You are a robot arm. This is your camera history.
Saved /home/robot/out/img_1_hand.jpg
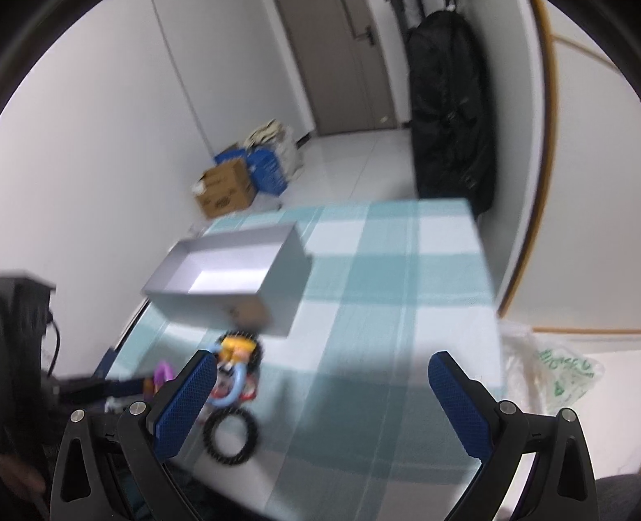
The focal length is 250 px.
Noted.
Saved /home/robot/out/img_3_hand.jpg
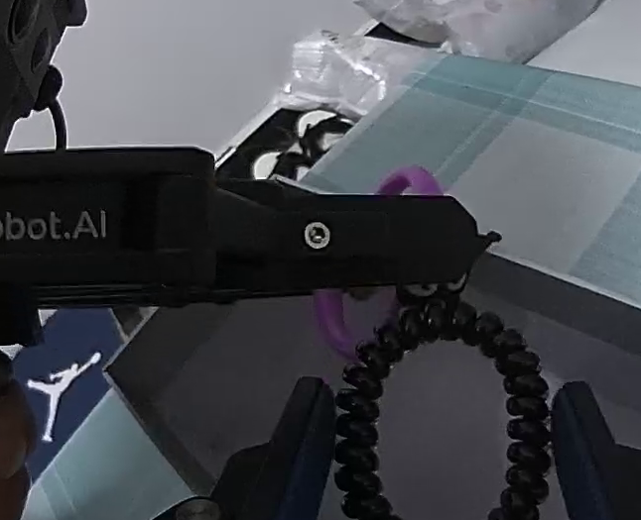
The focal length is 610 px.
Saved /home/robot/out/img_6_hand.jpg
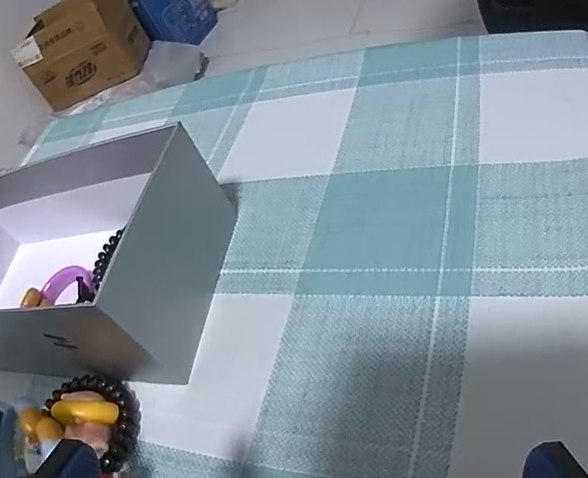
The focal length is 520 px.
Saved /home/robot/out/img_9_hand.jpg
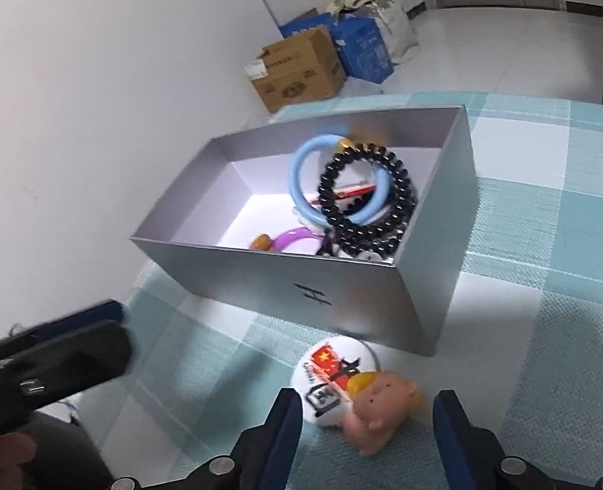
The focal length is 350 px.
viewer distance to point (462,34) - 142.6 cm
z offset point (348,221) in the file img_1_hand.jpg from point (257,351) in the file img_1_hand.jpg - 13.5 cm
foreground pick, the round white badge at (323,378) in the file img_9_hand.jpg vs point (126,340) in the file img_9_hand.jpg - point (126,340) in the file img_9_hand.jpg
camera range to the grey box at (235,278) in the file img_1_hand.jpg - 31.2 cm
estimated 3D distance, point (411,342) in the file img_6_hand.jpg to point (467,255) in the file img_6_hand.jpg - 4.3 cm
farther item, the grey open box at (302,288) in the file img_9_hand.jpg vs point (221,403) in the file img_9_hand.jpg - point (221,403) in the file img_9_hand.jpg
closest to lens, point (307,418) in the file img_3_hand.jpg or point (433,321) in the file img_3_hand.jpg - point (307,418) in the file img_3_hand.jpg
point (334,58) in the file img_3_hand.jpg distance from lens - 103.8 cm
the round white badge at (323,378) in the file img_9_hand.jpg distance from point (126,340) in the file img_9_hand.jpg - 8.6 cm
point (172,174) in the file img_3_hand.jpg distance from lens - 8.0 cm
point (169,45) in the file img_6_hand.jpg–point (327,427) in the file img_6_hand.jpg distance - 126.0 cm
